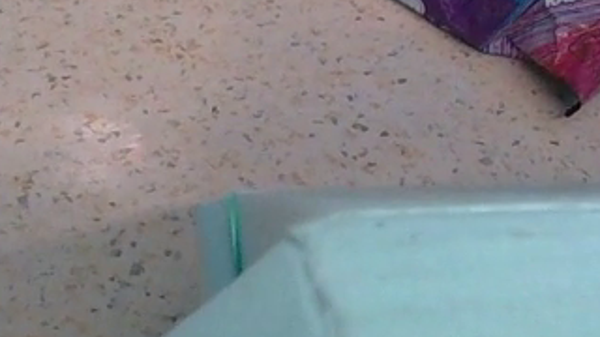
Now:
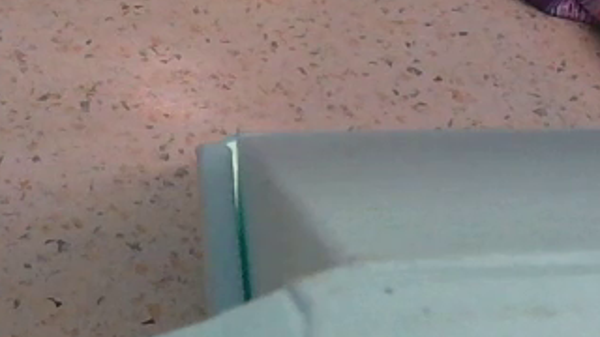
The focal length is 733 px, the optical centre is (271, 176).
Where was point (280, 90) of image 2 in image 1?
[227, 163]
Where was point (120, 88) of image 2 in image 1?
[59, 177]
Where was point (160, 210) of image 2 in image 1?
[119, 316]
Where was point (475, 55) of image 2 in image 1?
[416, 103]
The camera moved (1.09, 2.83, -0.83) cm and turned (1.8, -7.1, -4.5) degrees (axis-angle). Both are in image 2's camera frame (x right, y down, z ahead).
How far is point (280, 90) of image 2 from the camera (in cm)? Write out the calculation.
Same point in image 1: (227, 163)
Lens distortion: small
Corrected for the turn = (227, 163) rotated by (-1.8, 7.1, 4.5) degrees = (318, 186)
Parallax in y = 186 − 90 = 96 px
Pixels from centre = 186 − 176 = 10 px
Depth = (focal length × move down − pixels from centre × move ahead) / parallax = (733 × 2.83 − 10 × (-0.83)) / 96 = (2074.39 − (-8.3)) / 96 = 2082.69 / 96 = 21.7 cm
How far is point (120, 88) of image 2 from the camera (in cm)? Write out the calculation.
Same point in image 1: (59, 177)
Lens distortion: small
Corrected for the turn = (59, 177) rotated by (-1.8, 7.1, 4.5) degrees = (154, 187)
Parallax in y = 187 − 88 = 99 px
Pixels from centre = 187 − 176 = 11 px
Depth = (focal length × move down − pixels from centre × move ahead) / parallax = (733 × 2.83 − 11 × (-0.83)) / 99 = (2074.39 − (-9.13)) / 99 = 2083.52 / 99 = 21.0 cm
